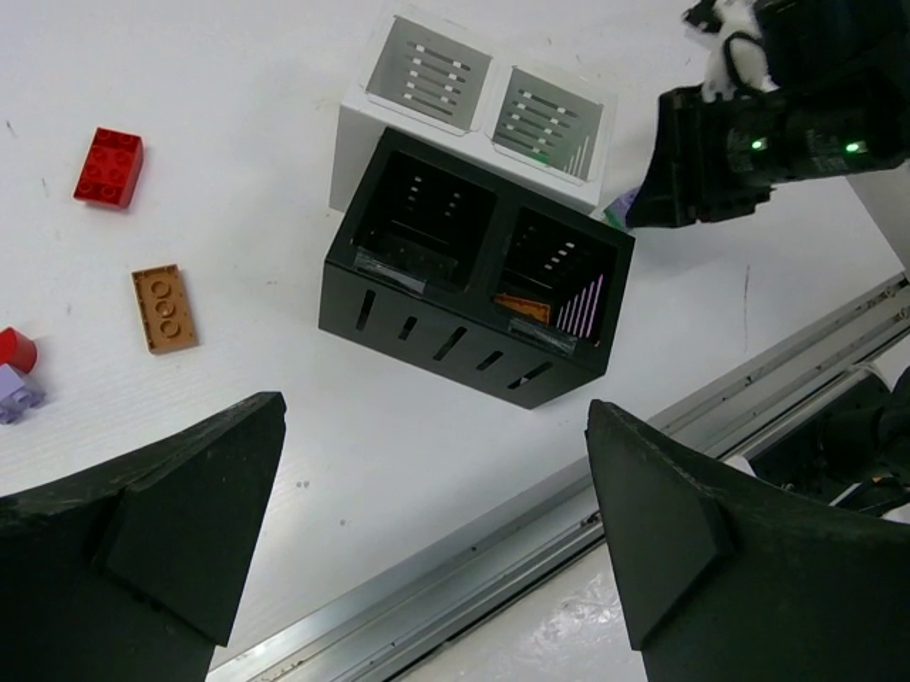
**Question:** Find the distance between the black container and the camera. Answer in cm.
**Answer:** 44.1

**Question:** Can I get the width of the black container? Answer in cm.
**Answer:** 18.3

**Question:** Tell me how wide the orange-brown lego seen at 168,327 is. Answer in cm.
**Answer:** 3.2

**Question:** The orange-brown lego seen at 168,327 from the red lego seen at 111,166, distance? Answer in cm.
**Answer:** 13.3

